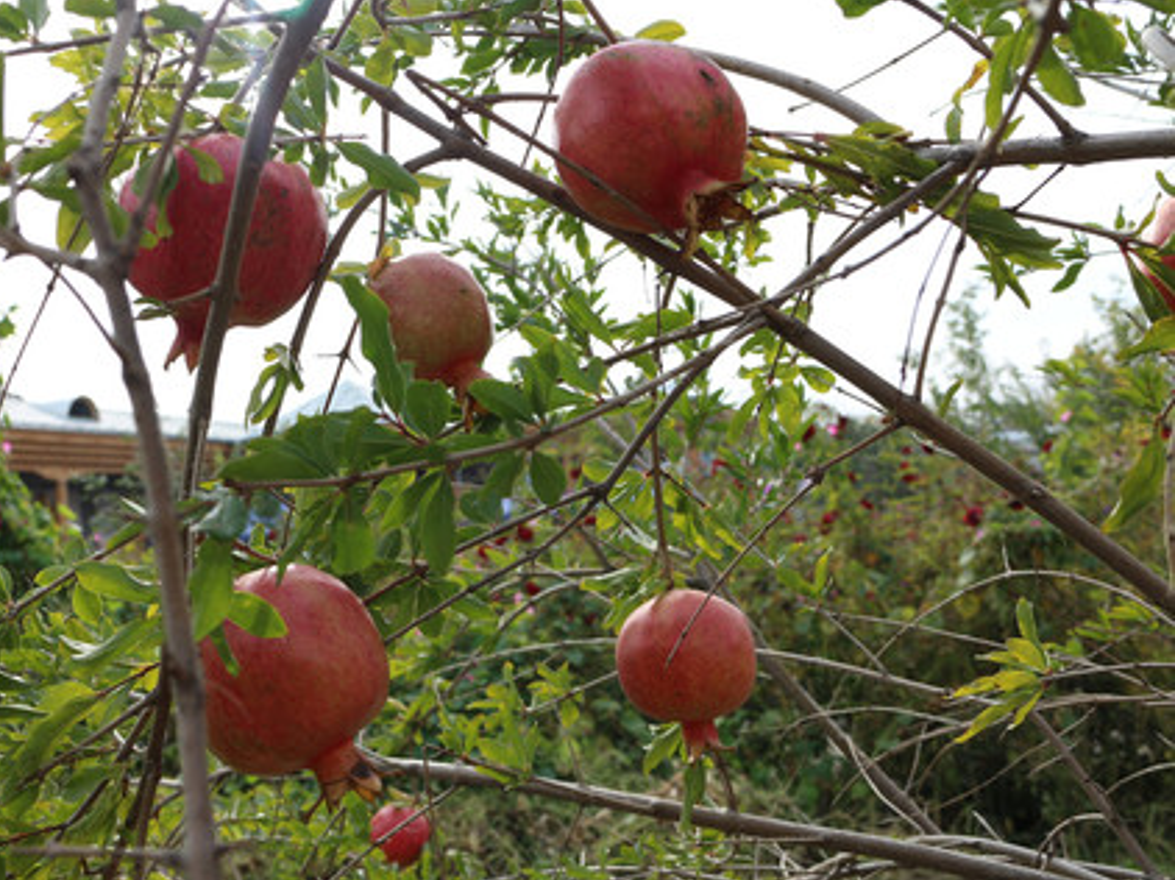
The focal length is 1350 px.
Work out how far the pomegranate located at (204, 238) is from the camera's viewpoint.
A. 852 millimetres
B. 590 millimetres
C. 1230 millimetres
D. 408 millimetres
B. 590 millimetres
Distance of the green leaf located at (377, 341) from the lens?
A. 289 millimetres
B. 565 millimetres
C. 76 millimetres
D. 148 millimetres
B. 565 millimetres
Give the depth of the small unripe fruit located at (435, 318) relative to the camera.
A. 678 millimetres
B. 411 millimetres
C. 1119 millimetres
D. 1847 millimetres
A. 678 millimetres
Calculate the distance from the green leaf located at (377, 341) to the small unripe fruit located at (435, 318).
A. 187 millimetres
B. 295 millimetres
C. 118 millimetres
C. 118 millimetres
Checking: how far is the spot at (633, 71) from my camera right now?
A. 993 millimetres
B. 577 millimetres
C. 1707 millimetres
B. 577 millimetres
Camera-to-spot at (647, 143) range?
A. 573 millimetres
B. 1161 millimetres
A. 573 millimetres
How far is the spot at (432, 485) from where the picture was taken?
A. 563 millimetres
B. 354 millimetres
A. 563 millimetres
